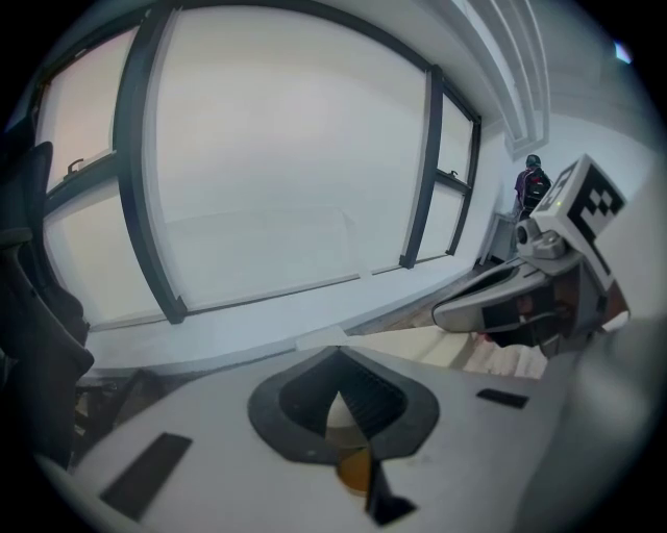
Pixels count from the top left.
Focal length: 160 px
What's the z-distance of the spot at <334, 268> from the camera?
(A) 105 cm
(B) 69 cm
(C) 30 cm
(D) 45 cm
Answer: (A)
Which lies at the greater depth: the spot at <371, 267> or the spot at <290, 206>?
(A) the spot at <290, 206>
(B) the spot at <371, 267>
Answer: (B)
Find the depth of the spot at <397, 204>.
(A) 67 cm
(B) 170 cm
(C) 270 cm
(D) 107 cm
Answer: (D)
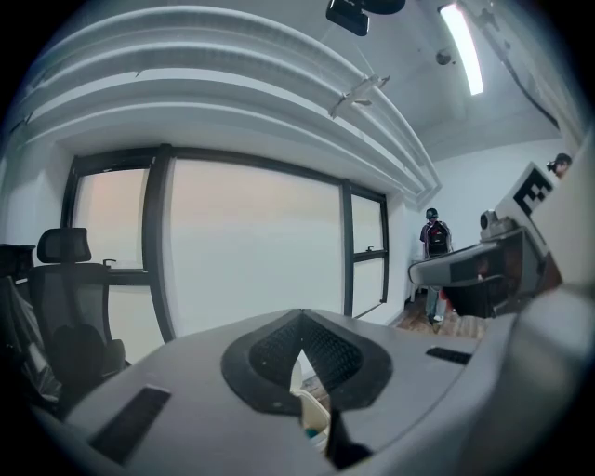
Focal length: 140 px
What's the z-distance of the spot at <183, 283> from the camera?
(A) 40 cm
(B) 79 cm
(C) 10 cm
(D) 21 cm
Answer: (B)
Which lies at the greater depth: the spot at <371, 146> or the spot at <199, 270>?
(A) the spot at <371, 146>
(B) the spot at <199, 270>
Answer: (A)
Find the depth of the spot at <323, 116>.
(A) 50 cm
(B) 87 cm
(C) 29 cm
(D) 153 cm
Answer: (B)
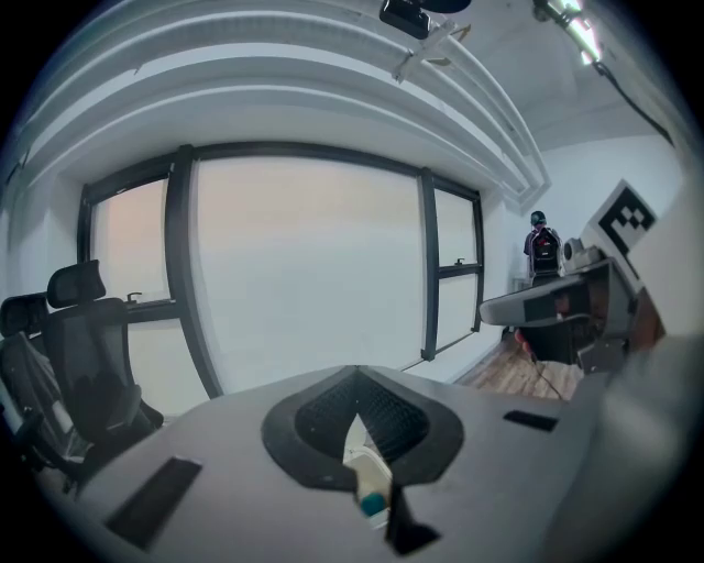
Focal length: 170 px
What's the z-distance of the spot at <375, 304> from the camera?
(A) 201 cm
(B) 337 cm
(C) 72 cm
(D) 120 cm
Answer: (D)
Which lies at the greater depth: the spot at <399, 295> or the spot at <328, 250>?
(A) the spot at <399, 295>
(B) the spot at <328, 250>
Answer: (A)
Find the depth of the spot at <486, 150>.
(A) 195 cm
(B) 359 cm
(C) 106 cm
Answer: (C)
